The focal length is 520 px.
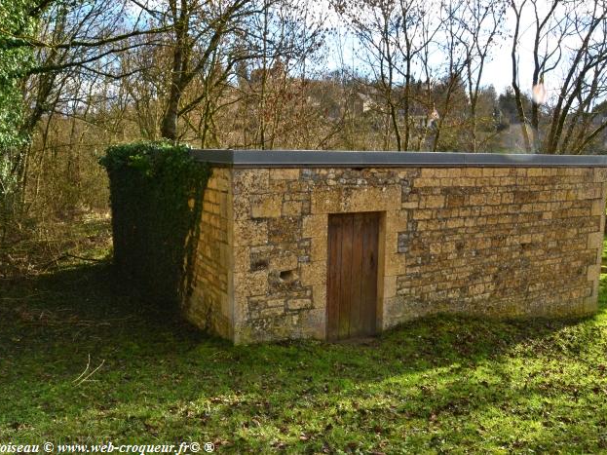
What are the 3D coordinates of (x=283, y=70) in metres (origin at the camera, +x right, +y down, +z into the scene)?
(-0.54, -4.18, 13.89)

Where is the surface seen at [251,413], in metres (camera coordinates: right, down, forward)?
(-0.52, 1.87, 5.24)

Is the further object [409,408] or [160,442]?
[409,408]

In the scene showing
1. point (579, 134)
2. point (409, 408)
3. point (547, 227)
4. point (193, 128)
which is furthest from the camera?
point (579, 134)

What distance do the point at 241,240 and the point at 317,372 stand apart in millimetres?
1901

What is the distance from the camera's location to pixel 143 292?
29.6ft

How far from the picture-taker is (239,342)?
674 centimetres

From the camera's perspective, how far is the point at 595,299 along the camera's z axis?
415 inches

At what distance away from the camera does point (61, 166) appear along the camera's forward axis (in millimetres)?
14785

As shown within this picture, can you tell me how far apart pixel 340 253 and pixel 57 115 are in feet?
37.2

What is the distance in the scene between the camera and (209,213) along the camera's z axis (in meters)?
7.22

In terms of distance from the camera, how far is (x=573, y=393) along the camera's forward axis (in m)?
6.57

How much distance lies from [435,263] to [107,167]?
257 inches

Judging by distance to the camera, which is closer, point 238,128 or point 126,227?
point 126,227

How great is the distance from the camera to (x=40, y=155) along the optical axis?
13.7 metres

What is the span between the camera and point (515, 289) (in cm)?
930

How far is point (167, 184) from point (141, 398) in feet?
12.1

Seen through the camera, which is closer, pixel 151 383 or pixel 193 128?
pixel 151 383

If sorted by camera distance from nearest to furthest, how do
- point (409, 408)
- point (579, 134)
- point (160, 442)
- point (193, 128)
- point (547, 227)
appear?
point (160, 442)
point (409, 408)
point (547, 227)
point (193, 128)
point (579, 134)

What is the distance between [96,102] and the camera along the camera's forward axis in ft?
46.6

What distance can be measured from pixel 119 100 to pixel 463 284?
12.4 m

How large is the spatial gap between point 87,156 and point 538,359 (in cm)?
1329

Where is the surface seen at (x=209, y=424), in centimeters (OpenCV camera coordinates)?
(-88, 186, 494)
